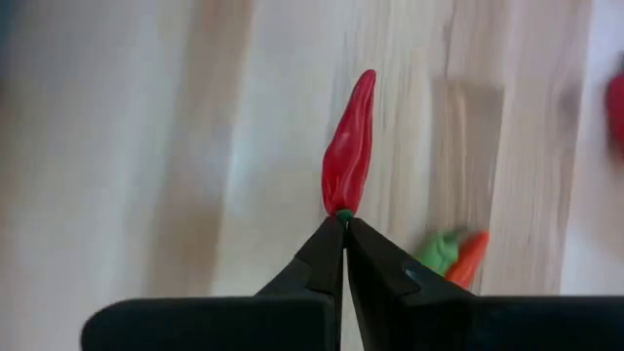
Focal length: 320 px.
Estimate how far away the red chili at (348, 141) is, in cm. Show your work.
Actual span ≈ 1.6 cm
Opposite edges: (332, 139), (371, 146)
Apparent span = √((371 − 332)² + (146 − 139)²) = 40 px
Distance = focal length × actual span ÷ apparent span = 320 × 1.6 ÷ 40 = 12.8 cm
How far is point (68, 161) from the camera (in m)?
0.14
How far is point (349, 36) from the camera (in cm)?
15.3
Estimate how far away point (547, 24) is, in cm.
16.4
